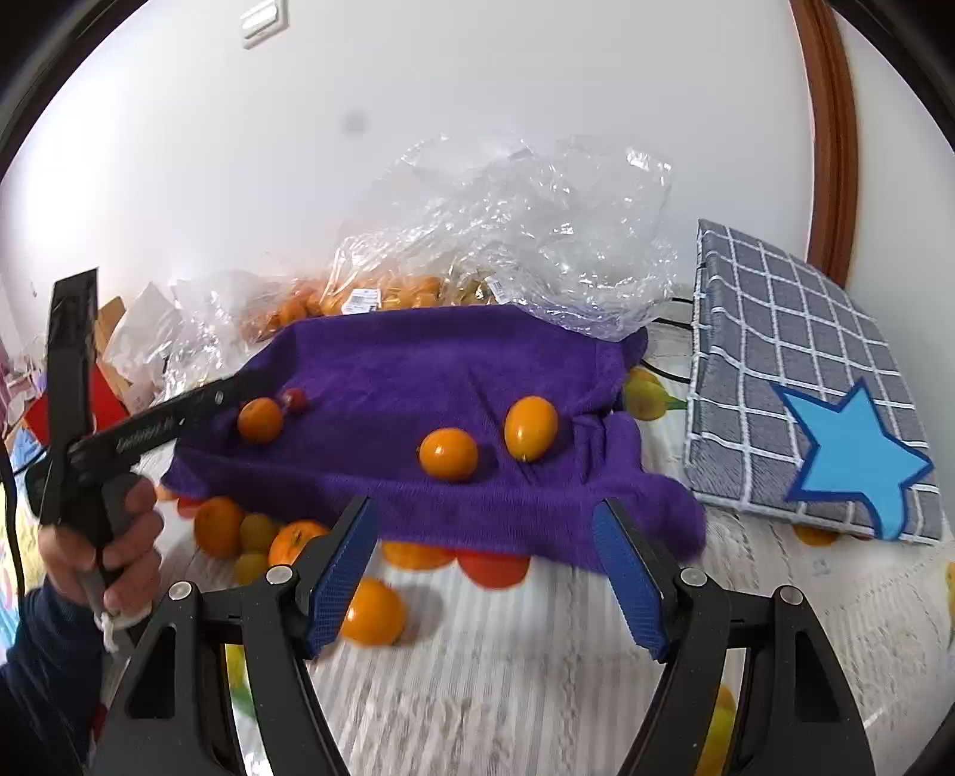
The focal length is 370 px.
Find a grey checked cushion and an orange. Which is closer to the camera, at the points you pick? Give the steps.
Grey checked cushion: pixel (770, 322), depth ≈ 24.7 cm
Orange: pixel (449, 451), depth ≈ 20.5 cm
Comparison: 20.5 < 24.7
Answer: orange
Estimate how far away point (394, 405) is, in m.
0.28
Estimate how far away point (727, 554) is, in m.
0.15
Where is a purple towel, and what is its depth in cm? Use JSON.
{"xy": [382, 378], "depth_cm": 31.6}
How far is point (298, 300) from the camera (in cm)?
44.8
